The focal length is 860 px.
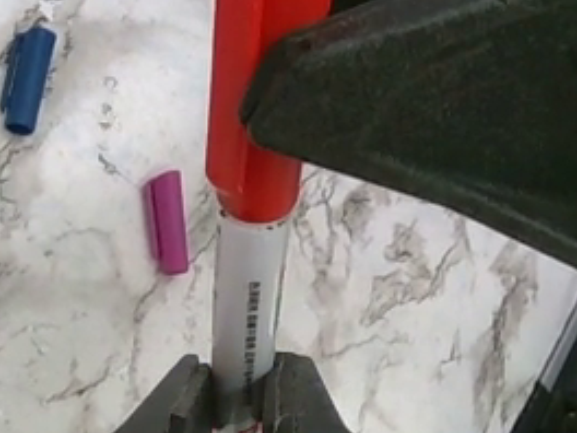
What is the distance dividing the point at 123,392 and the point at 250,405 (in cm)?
19.4

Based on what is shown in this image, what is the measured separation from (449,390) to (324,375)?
8.9cm

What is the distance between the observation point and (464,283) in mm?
474

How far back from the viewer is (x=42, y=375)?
0.300 m

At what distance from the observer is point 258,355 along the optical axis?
0.131m

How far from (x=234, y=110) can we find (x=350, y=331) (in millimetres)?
318

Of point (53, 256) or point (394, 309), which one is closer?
point (53, 256)

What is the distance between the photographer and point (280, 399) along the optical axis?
0.119 metres

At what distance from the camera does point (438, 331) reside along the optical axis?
1.474 ft

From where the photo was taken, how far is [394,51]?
0.089 metres

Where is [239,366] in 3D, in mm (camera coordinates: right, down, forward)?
(-8, 23, 131)

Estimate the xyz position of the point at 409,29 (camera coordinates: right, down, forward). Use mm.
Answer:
(12, -19, 88)

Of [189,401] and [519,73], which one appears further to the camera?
[189,401]

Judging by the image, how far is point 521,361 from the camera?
0.490m

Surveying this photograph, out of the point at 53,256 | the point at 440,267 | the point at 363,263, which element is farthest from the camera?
the point at 440,267

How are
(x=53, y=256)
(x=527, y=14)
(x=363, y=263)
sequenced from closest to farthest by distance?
(x=527, y=14)
(x=53, y=256)
(x=363, y=263)

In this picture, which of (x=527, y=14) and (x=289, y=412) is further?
(x=289, y=412)

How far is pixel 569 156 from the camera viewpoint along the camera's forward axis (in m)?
0.106

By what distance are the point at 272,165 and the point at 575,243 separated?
4.0cm

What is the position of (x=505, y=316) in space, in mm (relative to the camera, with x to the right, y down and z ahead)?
(125, 58, 492)

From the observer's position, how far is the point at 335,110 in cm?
9.3

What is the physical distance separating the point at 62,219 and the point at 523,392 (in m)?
0.289
